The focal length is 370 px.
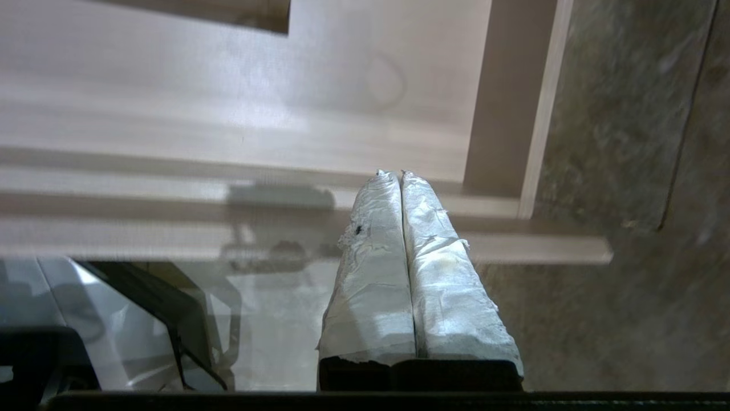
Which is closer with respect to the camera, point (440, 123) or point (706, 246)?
point (706, 246)

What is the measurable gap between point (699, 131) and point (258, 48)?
46.9 centimetres

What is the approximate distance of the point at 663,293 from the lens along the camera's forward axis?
1.251ft

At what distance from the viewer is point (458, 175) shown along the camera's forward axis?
55.3 centimetres

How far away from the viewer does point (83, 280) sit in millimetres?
439

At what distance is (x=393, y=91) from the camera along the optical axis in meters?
0.498

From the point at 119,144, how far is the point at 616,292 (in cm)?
59.8

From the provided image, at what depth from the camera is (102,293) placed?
0.450 metres

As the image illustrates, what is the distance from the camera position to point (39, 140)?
1.290ft

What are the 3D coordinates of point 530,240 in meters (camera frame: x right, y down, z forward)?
(0.144, 0.029, 0.322)

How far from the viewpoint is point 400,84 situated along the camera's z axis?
19.67 inches

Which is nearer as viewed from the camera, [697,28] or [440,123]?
[697,28]

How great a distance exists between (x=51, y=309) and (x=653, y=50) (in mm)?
732

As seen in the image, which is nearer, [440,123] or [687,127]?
[687,127]

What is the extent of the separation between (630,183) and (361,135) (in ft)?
1.055

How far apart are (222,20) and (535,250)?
41.5 centimetres

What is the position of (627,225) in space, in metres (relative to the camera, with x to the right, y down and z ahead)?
(0.294, 0.021, 0.411)

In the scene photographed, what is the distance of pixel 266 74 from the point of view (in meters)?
0.447

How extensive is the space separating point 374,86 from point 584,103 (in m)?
0.268

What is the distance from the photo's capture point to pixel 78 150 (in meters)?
0.405

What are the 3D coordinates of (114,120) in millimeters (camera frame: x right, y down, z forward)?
(-282, -97, 409)
